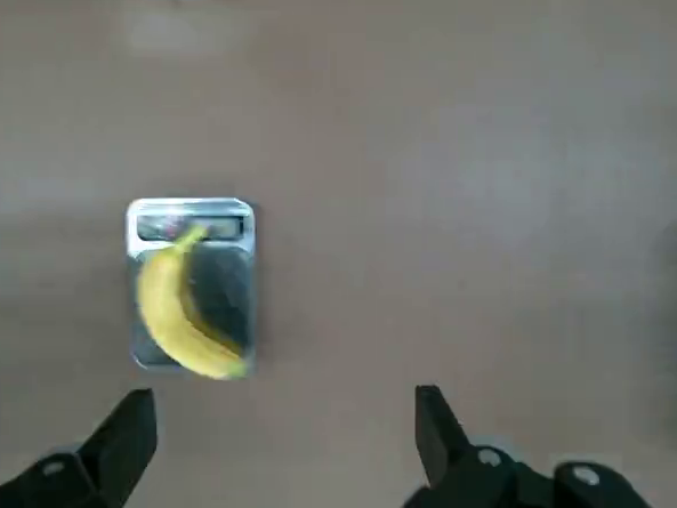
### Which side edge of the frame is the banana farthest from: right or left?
right

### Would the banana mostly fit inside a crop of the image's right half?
no

